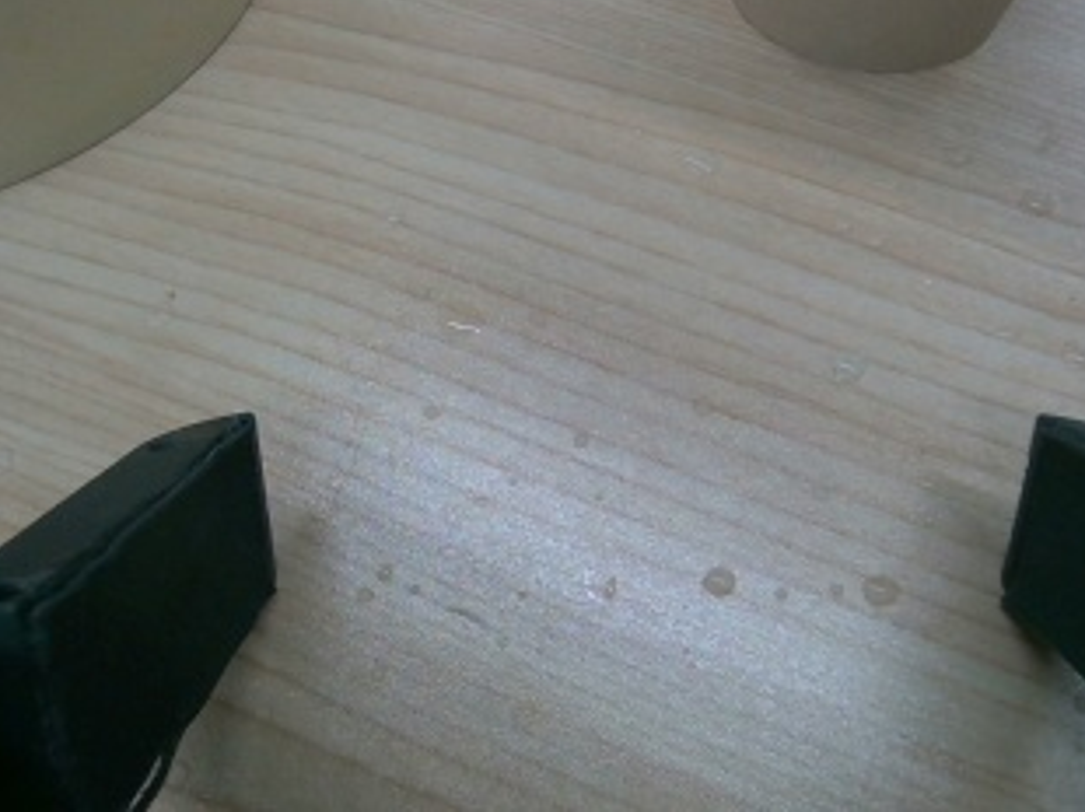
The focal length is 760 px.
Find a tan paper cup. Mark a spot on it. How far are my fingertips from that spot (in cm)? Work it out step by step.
Where the fingertips would meet: at (628, 436), depth ≈ 11.2 cm
Tan paper cup: at (855, 19), depth ≈ 12.9 cm
Ahead = object depth − fingertip depth = 12.9 − 11.2 = 1.7 cm
Right of the fingertips ≈ 4.0 cm
Down from the fingertips ≈ -7.0 cm
Total distance = √(ahead² + right² + down²) = √(1.7² + 4.0² + (-7.0)²) = 8.2 cm
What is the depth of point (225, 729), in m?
0.09
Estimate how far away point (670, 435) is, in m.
0.11
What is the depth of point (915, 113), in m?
0.13
